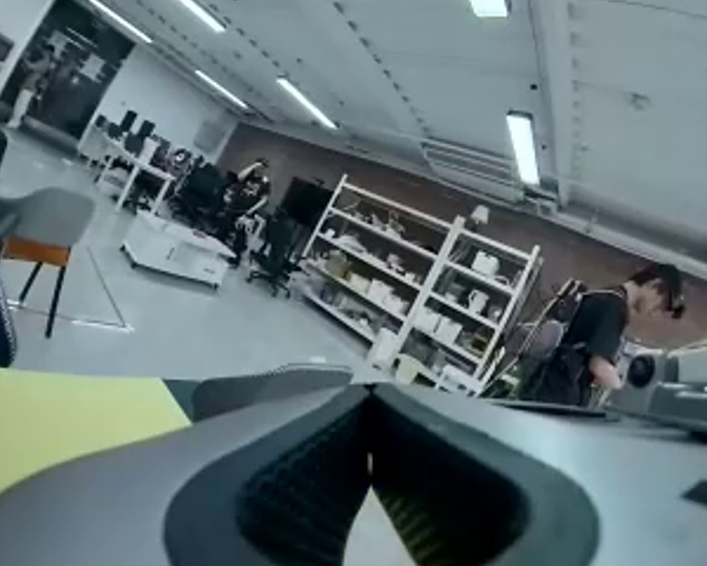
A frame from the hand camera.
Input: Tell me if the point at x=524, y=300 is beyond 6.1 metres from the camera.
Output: no
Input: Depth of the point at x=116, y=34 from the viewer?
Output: 3.89 metres
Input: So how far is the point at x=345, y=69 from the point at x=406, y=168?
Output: 1.61 metres
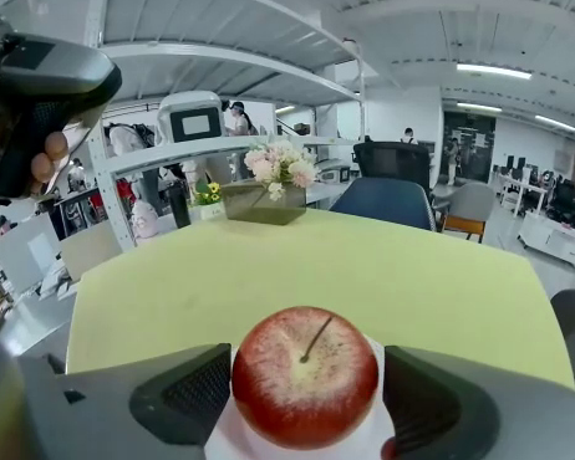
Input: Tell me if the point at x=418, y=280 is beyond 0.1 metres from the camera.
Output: yes
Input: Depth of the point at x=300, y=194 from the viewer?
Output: 0.49 metres
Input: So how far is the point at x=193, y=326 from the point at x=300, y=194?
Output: 0.39 metres
